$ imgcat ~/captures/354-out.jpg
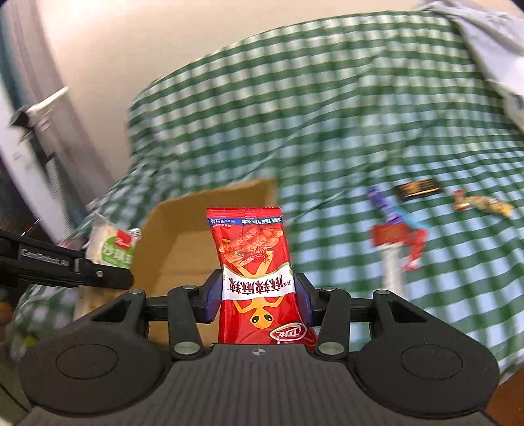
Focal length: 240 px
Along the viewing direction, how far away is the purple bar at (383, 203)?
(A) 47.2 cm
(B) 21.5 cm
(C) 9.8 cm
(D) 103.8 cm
(A)
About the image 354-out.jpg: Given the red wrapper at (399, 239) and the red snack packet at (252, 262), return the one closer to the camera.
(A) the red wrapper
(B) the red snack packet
(B)
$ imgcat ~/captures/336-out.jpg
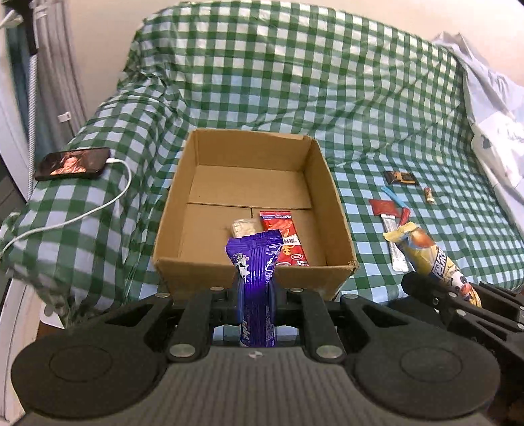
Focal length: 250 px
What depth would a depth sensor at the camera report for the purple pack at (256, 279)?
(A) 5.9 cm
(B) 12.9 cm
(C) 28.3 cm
(B)
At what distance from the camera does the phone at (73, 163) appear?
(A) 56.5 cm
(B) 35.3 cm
(B)
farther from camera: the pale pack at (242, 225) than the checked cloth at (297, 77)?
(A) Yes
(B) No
(B)
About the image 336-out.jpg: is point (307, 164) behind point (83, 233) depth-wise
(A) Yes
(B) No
(A)
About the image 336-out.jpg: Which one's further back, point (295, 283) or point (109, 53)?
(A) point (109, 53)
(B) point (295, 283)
(A)
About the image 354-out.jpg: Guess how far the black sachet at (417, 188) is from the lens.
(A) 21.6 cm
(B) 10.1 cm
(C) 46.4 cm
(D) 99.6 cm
(C)
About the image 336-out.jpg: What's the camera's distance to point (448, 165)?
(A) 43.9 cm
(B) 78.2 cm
(B)
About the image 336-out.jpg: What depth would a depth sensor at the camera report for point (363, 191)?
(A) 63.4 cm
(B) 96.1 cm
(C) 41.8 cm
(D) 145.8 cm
(A)
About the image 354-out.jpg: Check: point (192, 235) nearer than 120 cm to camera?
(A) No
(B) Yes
(B)
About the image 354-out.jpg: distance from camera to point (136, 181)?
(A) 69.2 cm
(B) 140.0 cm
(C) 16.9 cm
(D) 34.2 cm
(A)
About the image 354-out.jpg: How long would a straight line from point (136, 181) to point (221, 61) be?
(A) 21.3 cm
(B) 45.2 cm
(B)
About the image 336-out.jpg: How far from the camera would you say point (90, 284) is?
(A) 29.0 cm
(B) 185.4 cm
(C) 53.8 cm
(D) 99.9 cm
(A)
